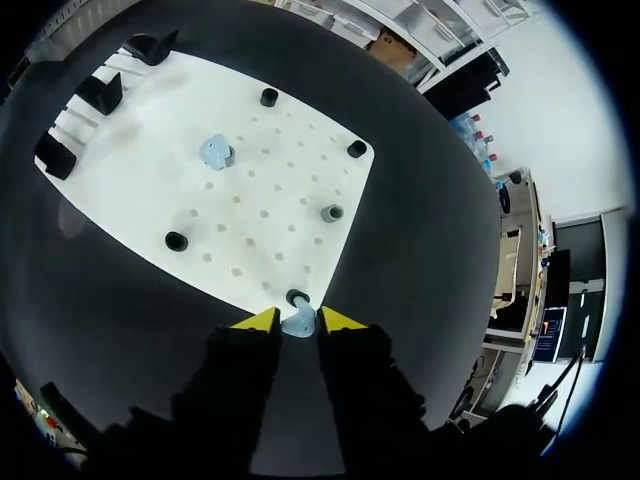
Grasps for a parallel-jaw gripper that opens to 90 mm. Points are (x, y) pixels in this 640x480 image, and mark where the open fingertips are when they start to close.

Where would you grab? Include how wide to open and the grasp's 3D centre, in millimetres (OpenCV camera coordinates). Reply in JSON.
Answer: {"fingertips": [[185, 171], [246, 163]], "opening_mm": 38, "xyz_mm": [-55, -40, 114]}

